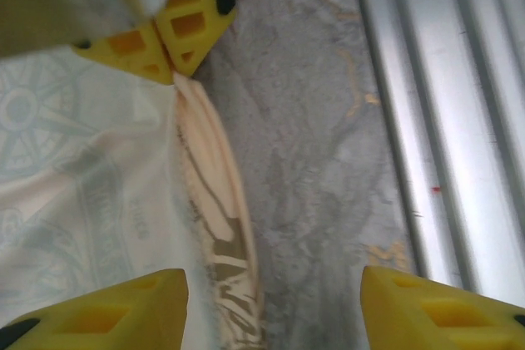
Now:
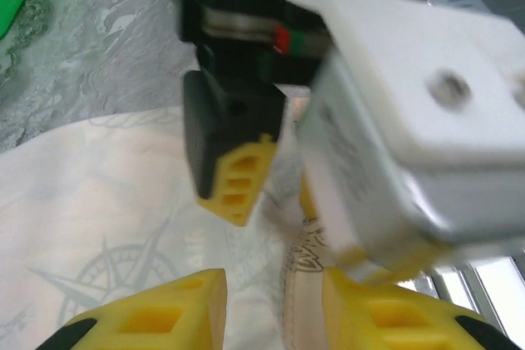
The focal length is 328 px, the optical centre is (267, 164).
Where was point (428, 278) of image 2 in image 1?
[369, 74]
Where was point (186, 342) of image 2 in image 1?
on the gripper
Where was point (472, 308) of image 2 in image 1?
[410, 102]
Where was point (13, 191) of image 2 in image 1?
out of view
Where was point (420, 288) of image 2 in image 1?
[358, 85]
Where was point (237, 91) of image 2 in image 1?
out of view
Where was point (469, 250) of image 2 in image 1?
moved
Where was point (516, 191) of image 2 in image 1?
out of view
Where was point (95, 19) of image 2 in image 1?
out of view
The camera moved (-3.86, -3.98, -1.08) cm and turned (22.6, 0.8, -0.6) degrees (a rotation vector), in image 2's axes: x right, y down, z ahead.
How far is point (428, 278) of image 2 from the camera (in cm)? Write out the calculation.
In image 1: (369, 74)
Lens distortion: small
With the camera's turn undone = (369, 74) rotated by (-22.6, -0.8, 0.6) degrees = (361, 207)
Parallax in y = 207 - 278 = -71 px
Pixels from centre = 207 - 164 = 43 px
Depth = (focal length * move down - pixels from centre * move ahead) / parallax = (328 * (-3.98) - 43 * (-1.08)) / (-71) = (-1305.44 - (-46.44)) / (-71) = -1259 / (-71) = 17.7 cm
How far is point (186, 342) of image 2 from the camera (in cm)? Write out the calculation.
In image 1: it moves with the camera, so can't triangulate
Depth ~ 5.7 cm
